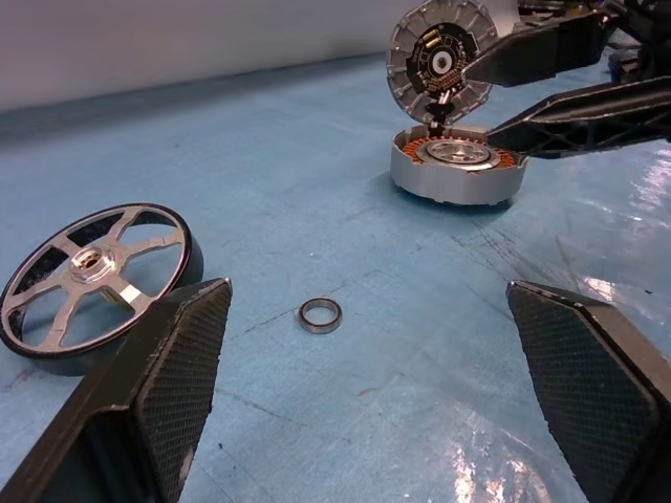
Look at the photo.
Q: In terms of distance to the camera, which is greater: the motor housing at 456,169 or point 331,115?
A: Point 331,115 is further away.
